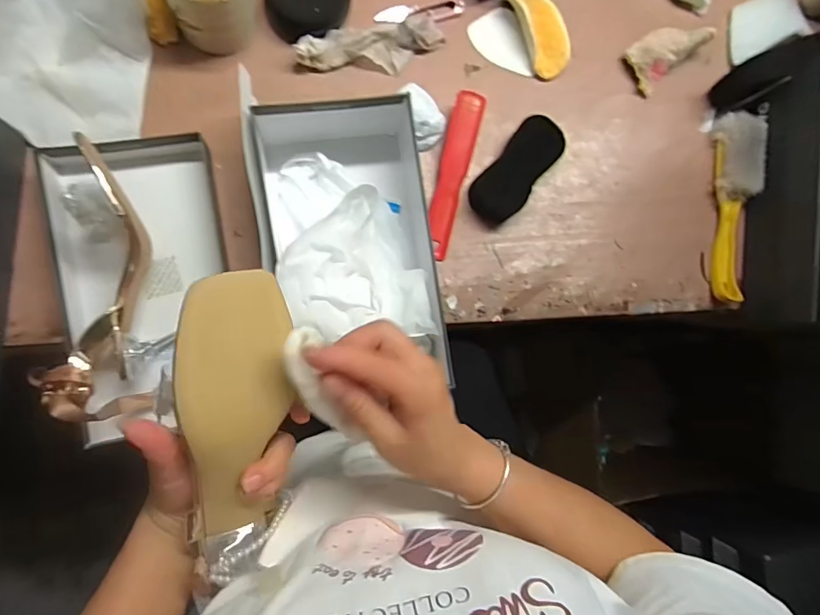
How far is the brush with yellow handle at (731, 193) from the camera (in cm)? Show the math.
Endpoints: (739, 111), (737, 305)
Real size: about 24.2 cm
Size in the image = sqrt((739 - 737)^2 + (305 - 111)^2) = 194 px
Focal length: about 460 px
Distance from the camera = focal length * real size / size in the image = 460 * 24.2 / 194 = 57.4 cm
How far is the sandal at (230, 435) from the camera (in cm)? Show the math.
Endpoints: (228, 272), (244, 573)
Real size: about 20.3 cm
Size in the image = sqrt((244 - 228)^2 + (573 - 272)^2) = 301 px
Distance from the camera = focal length * real size / size in the image = 460 * 20.3 / 301 = 31.0 cm
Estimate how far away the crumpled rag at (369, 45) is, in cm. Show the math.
Endpoints: (297, 64), (445, 37)
Real size: about 17.1 cm
Size in the image = sqrt((445 - 297)^2 + (64 - 37)^2) = 150 px
Distance from the camera = focal length * real size / size in the image = 460 * 17.1 / 150 = 52.4 cm
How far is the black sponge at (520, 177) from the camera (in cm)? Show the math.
Endpoints: (556, 124), (478, 218)
Real size: about 14.5 cm
Size in the image = sqrt((556 - 478)^2 + (218 - 124)^2) = 122 px
Distance from the camera = focal length * real size / size in the image = 460 * 14.5 / 122 = 54.7 cm
